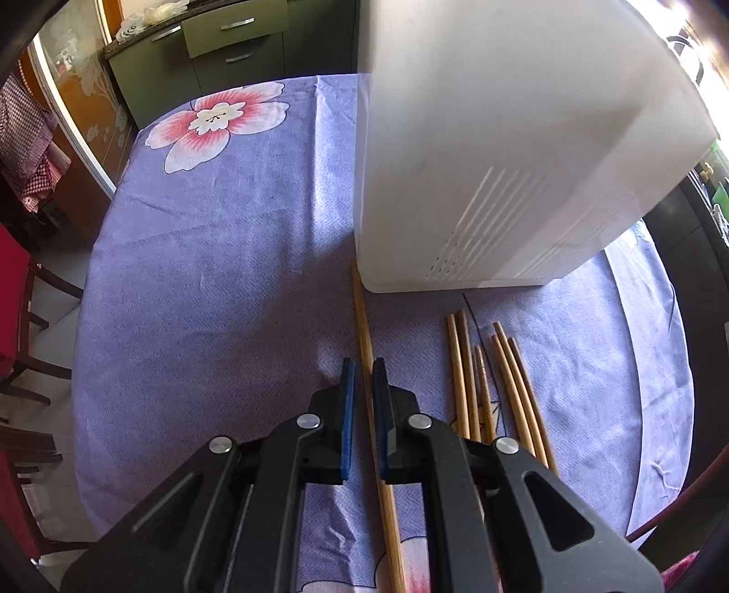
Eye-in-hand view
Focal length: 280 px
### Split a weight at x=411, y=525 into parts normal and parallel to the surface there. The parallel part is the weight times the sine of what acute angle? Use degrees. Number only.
0

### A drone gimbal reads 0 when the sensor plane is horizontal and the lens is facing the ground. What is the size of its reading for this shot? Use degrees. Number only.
23

